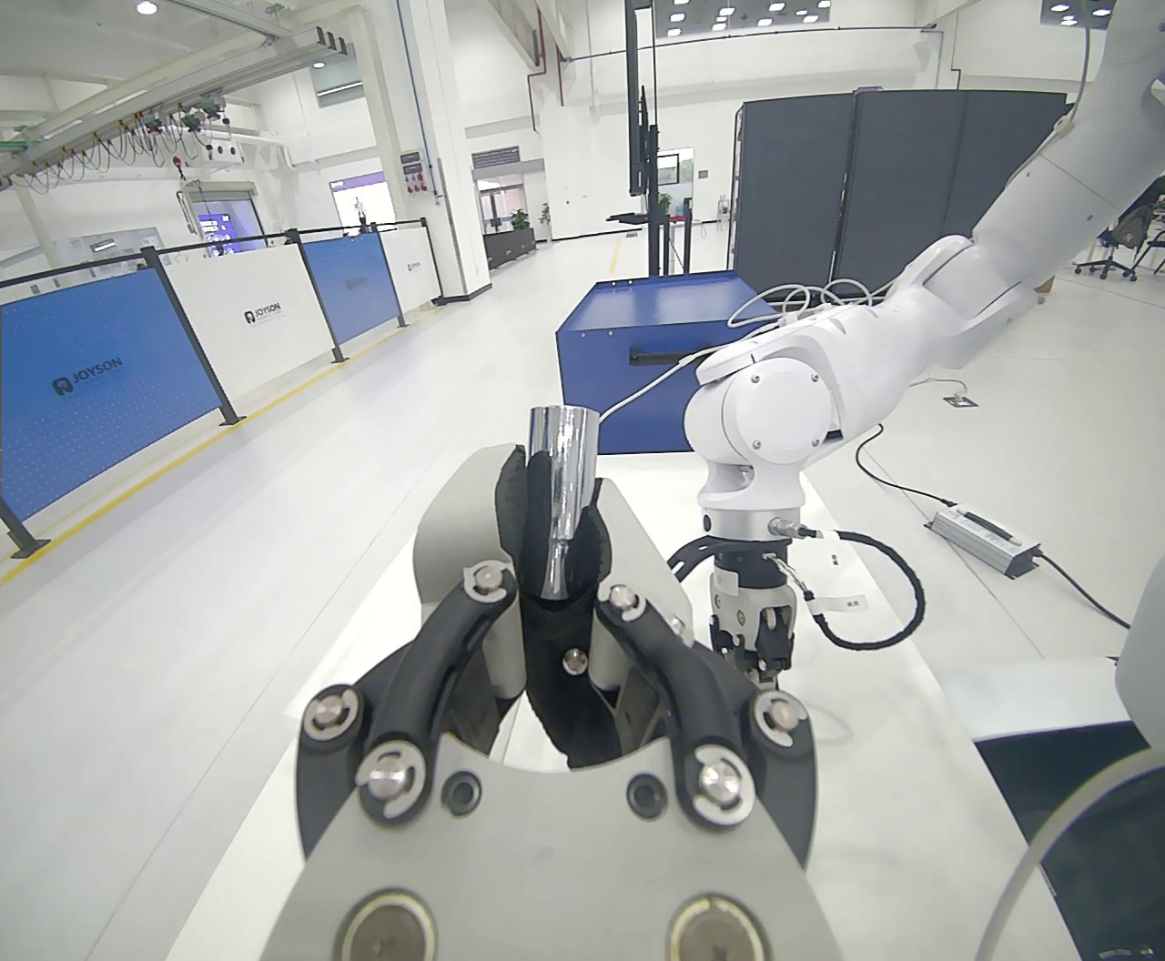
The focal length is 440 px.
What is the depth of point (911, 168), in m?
2.881
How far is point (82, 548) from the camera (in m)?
1.926
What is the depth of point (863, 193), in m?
3.043
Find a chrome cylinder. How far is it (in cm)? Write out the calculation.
Location: (560, 431)
Edges: (555, 598), (565, 406)
Span in pixels = √((565 − 555)² + (598 − 406)²) = 192 px
Physical span ≈ 5.3 cm
Depth = focal length × physical span / span in pixels = 440 × 5.3 / 192 = 12.1 cm
